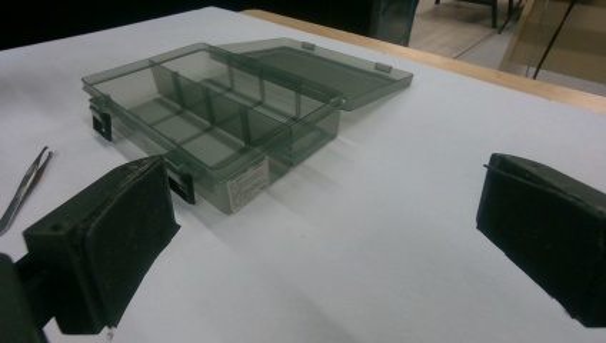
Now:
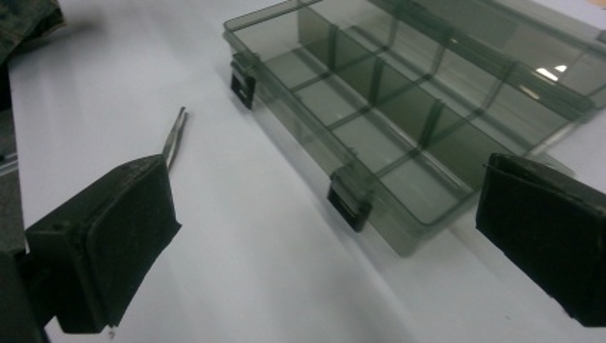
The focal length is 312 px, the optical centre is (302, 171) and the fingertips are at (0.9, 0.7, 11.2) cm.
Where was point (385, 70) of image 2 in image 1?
[216, 97]
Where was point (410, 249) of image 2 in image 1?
[227, 203]
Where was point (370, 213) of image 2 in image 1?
[193, 183]
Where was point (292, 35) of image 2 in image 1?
[150, 87]
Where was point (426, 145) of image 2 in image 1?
[250, 141]
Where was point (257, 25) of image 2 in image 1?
[115, 79]
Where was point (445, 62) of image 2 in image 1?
[267, 90]
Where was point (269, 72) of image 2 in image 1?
[121, 107]
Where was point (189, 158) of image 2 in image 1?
[50, 182]
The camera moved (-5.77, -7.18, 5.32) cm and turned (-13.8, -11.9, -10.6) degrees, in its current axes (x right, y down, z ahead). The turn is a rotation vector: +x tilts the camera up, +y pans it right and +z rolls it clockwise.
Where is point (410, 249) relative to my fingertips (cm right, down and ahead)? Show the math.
Match in image 1: (227, 203)
Lens distortion: small
Corrected for the turn = (227, 203) rotated by (13.8, 11.9, 10.6) degrees = (295, 120)
Shift in y = 120 − 249 = -129 px
Pixels from centre = 120 − 171 = -51 px
Depth = (focal length × move down − pixels from centre × move ahead) ÷ shift = (312 × (-7.18) − (-51) × 5.32) ÷ (-129) = (-2240.16 − (-271.32)) ÷ (-129) = -1968.84 ÷ (-129) = 15.3 cm
Right of the camera = (x − centre x) × depth ÷ focal length = (410 − 302) × 15.3 ÷ 312 = 5.3 cm
Down from the camera = (y − centre y) × depth ÷ focal length = (249 − 171) × 15.3 ÷ 312 = 3.8 cm
Offset = (right, down, depth) − fingertips = (5.3, 3.8, 15.3) − (0.9, 0.7, 11.2) = (4.4, 3.1, 4.1) cm
If I closed now, would that point be between the fingertips? no
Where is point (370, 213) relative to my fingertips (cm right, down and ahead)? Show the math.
Match in image 1: (193, 183)
Lens distortion: small
Corrected for the turn = (193, 183) rotated by (13.8, 11.9, 10.6) degrees = (266, 94)
Shift in y = 94 − 213 = -119 px
Pixels from centre = 94 − 171 = -77 px
Depth = (focal length × move down − pixels from centre × move ahead) ÷ shift = (312 × (-7.18) − (-77) × 5.32) ÷ (-119) = (-2240.16 − (-409.64)) ÷ (-119) = -1830.52 ÷ (-119) = 15.4 cm
Right of the camera = (x − centre x) × depth ÷ focal length = (370 − 302) × 15.4 ÷ 312 = 3.4 cm
Down from the camera = (y − centre y) × depth ÷ focal length = (213 − 171) × 15.4 ÷ 312 = 2.1 cm
Offset = (right, down, depth) − fingertips = (3.4, 2.1, 15.4) − (0.9, 0.7, 11.2) = (2.5, 1.4, 4.2) cm
If I closed now, would that point be between the fingertips? no
